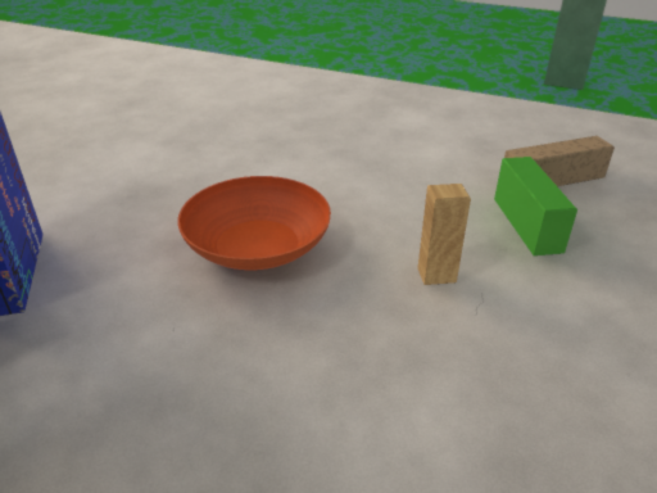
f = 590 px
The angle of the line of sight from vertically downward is 54 degrees.
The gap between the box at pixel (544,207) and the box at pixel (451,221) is 4.8cm.
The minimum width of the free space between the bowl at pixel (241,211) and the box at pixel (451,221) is 4.8cm.
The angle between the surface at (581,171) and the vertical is 0 degrees.
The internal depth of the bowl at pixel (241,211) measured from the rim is 1.9cm.
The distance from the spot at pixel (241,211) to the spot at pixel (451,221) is 12.8cm.
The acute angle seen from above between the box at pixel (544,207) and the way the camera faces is 8 degrees.
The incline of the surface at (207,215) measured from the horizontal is 45 degrees.
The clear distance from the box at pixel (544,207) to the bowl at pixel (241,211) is 10.7cm.
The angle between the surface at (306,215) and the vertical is 48 degrees.
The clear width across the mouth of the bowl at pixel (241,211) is 7.9cm.
